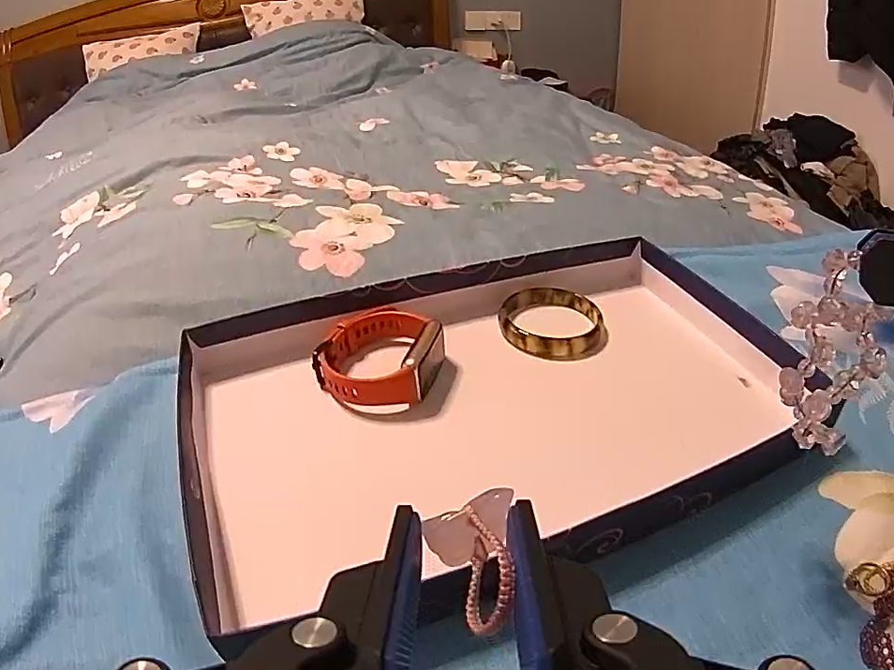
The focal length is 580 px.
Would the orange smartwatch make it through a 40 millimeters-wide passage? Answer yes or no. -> No.
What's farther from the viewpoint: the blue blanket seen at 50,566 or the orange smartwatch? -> orange smartwatch
